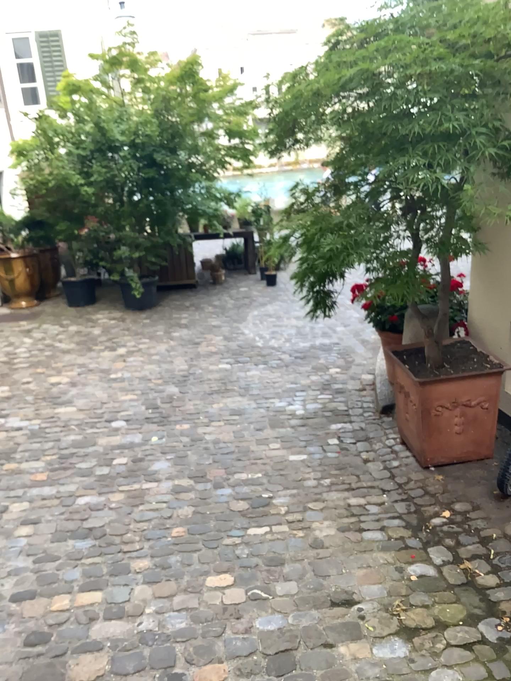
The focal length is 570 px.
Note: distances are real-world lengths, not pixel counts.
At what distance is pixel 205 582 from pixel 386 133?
1.98 meters

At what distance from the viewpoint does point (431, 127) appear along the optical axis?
2.14m

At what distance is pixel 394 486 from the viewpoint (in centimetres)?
301

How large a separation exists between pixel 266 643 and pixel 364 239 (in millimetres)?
1632

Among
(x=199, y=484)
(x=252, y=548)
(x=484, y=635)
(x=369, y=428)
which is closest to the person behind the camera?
(x=484, y=635)

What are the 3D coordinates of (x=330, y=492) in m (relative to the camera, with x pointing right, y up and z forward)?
(0.40, -0.84, 3.00)

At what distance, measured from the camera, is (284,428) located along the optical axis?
150 inches

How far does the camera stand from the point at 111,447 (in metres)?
3.62

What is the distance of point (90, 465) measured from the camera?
339 centimetres

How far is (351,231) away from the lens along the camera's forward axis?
251 centimetres

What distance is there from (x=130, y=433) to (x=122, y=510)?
959mm

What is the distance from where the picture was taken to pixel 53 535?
2707 mm

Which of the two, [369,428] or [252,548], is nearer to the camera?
[252,548]

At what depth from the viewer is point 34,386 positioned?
188 inches

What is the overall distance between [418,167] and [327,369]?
110 inches

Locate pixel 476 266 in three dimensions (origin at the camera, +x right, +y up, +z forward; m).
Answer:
(1.39, 0.42, 3.58)

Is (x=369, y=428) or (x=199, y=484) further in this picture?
(x=369, y=428)

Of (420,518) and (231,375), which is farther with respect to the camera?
(231,375)

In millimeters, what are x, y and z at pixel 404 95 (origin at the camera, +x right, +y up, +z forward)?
(581, 918, 2209)

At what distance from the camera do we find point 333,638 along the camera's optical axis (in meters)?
2.01

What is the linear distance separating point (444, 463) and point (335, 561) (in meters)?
1.03

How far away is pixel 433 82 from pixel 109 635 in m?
2.38

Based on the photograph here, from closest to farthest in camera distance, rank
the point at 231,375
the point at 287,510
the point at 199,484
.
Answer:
1. the point at 287,510
2. the point at 199,484
3. the point at 231,375
